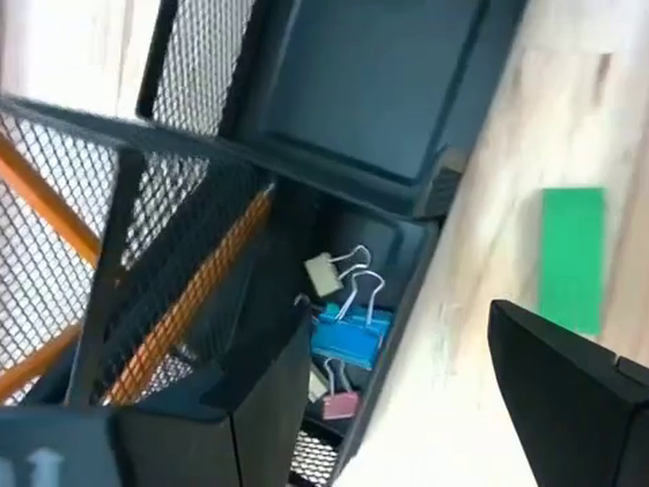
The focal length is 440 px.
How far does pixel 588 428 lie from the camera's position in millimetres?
63

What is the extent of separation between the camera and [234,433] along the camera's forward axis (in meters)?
0.06

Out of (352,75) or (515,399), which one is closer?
(515,399)

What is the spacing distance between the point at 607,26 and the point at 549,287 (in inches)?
3.45

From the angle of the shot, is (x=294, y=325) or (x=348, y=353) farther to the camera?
(x=348, y=353)

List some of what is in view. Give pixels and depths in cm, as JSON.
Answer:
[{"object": "green eraser", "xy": [571, 257], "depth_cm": 13.9}]

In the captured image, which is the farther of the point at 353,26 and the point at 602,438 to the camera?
the point at 353,26

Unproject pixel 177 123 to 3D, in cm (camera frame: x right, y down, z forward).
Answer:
(-5.3, -4.4, 16.6)

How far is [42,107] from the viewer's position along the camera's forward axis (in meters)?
0.11

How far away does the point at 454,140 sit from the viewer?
154 millimetres

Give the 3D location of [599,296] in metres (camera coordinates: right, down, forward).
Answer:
(0.091, 0.018, 0.136)

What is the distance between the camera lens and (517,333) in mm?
85

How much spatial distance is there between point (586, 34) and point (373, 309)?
121 mm

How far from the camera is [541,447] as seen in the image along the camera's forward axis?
0.08 metres

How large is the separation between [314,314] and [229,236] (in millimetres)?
51

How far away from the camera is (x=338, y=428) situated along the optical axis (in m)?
0.18

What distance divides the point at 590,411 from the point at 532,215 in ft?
0.32

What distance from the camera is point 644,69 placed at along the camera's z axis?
0.13 meters
